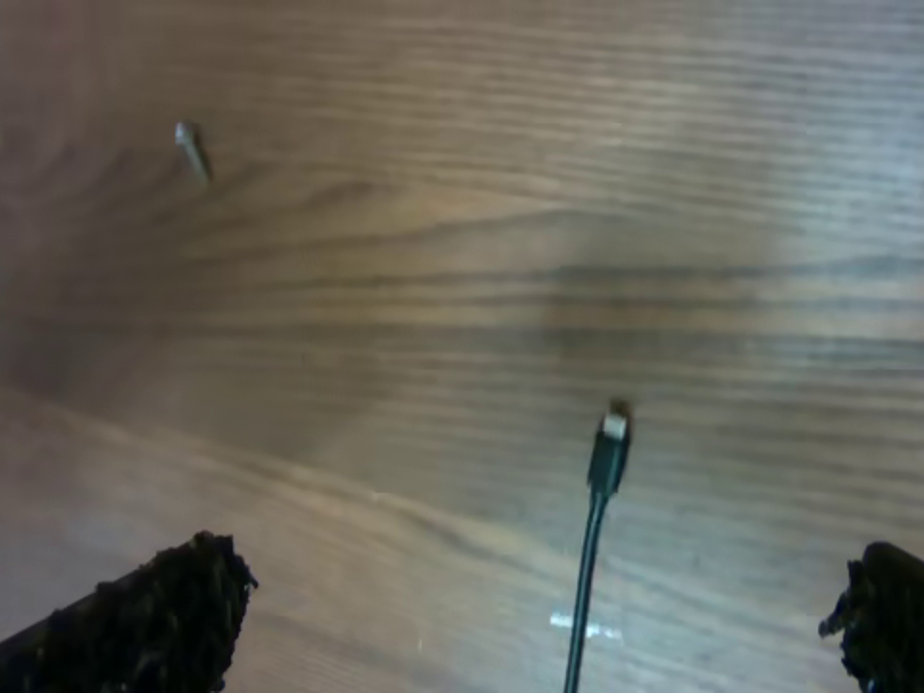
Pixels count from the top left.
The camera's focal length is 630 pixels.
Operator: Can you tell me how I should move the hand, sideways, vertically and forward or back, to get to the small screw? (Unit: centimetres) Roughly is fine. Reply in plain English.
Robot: Shift 15 cm left, 5 cm up and 18 cm forward.
